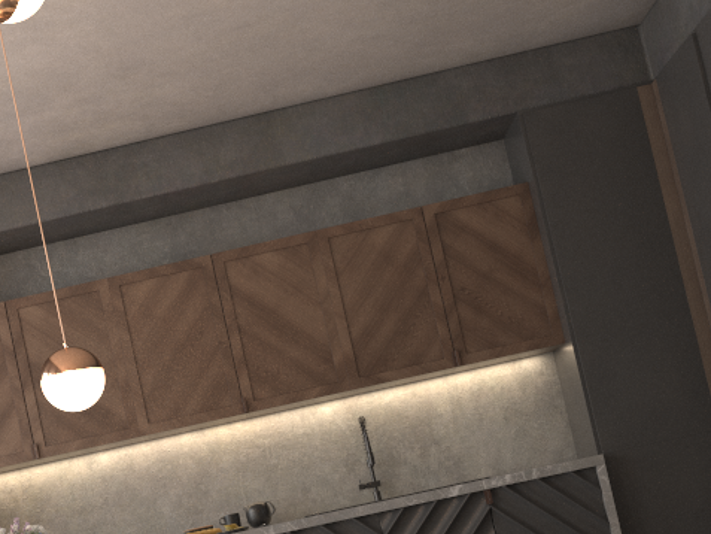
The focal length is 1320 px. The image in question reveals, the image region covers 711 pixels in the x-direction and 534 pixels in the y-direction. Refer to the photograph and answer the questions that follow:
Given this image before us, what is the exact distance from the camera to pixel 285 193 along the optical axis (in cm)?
744

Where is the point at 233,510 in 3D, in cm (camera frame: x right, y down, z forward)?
(-66, 133, 710)

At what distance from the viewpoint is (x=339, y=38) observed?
625cm

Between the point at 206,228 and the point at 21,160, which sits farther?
the point at 206,228

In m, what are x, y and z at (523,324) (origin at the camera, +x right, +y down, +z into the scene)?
(0.87, 0.31, 7.01)

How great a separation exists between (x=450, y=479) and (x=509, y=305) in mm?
996

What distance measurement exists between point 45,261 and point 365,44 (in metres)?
2.22

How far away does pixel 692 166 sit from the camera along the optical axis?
22.0ft

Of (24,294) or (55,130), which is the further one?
(24,294)

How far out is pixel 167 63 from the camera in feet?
19.7

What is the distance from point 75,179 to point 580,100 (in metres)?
2.63

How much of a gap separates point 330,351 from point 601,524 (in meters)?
1.63

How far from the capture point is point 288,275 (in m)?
7.01

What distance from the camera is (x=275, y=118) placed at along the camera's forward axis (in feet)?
23.0

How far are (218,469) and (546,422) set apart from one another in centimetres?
180

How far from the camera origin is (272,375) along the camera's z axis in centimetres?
690

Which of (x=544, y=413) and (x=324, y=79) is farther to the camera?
(x=544, y=413)

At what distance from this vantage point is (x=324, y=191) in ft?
24.4

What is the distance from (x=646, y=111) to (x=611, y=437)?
1.67 metres

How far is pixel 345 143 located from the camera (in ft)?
23.0

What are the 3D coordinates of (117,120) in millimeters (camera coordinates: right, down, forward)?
(-1176, -721, 6556)
